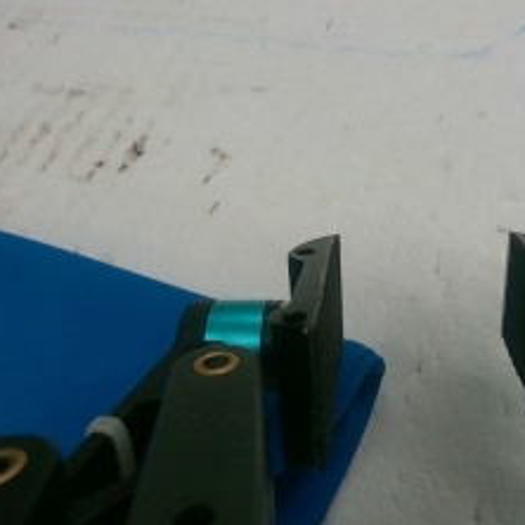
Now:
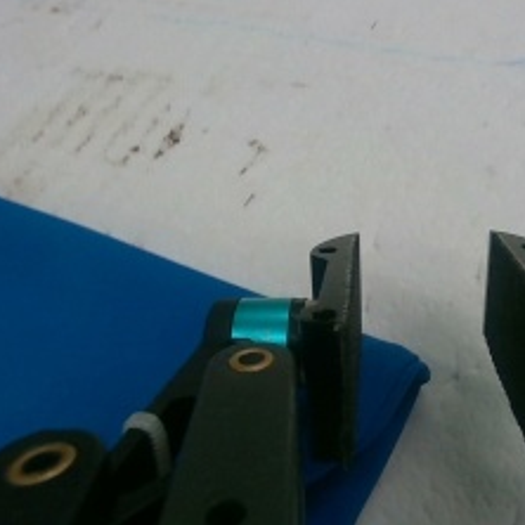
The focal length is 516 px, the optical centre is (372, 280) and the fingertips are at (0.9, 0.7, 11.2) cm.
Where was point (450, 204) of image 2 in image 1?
[408, 200]
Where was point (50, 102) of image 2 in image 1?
[13, 121]
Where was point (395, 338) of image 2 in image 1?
[357, 336]
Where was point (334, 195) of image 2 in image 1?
[296, 198]
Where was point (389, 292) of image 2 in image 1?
[352, 291]
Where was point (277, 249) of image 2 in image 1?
[243, 256]
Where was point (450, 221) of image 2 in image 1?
[408, 217]
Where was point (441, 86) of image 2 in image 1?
[396, 82]
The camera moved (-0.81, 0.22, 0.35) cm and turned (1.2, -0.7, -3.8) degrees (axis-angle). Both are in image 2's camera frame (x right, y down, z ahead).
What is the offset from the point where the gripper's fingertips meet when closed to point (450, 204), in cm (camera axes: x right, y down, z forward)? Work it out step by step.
Same point in image 1: (408, 200)
Lens distortion: small
Corrected for the turn = (408, 200) rotated by (-1.2, 0.7, 3.8) degrees = (419, 214)
Disparity in x = 419 − 450 = -31 px
Pixels from centre = 419 − 372 = 47 px
Depth = (focal length × move right − pixels from centre × move ahead) / disparity = (516 × (-0.81) − 47 × 0.35) / (-31) = (-417.96 − 16.45) / (-31) = -434.41 / (-31) = 14.0 cm
Right of the camera = (x − centre x) × depth / focal length = (450 − 372) × 14.0 / 516 = 2.1 cm
Down from the camera = (y − centre y) × depth / focal length = (204 − 280) × 14.0 / 516 = -2.1 cm
Offset = (right, down, depth) − fingertips = (2.1, -2.1, 14.0) − (0.9, 0.7, 11.2) = (1.2, -2.8, 2.8) cm
Is that point where the fingertips would close? no
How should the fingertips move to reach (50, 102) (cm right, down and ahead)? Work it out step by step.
Same point in image 1: (13, 121)
Lens distortion: small
Corrected for the turn = (13, 121) rotated by (-1.2, 0.7, 3.8) degrees = (35, 111)
Disparity in x = 35 − 50 = -15 px
Pixels from centre = 35 − 372 = -337 px
Depth = (focal length × move right − pixels from centre × move ahead) / disparity = (516 × (-0.81) − (-337) × 0.35) / (-15) = (-417.96 − (-117.95)) / (-15) = -300.01 / (-15) = 20.0 cm
Right of the camera ≈ -12.6 cm
Down from the camera ≈ -7.0 cm
Offset = (right, down, depth) − fingertips = (-12.6, -7.0, 20.0) − (0.9, 0.7, 11.2) = (-13.5, -7.7, 8.8) cm
Is that point where the fingertips would close? no
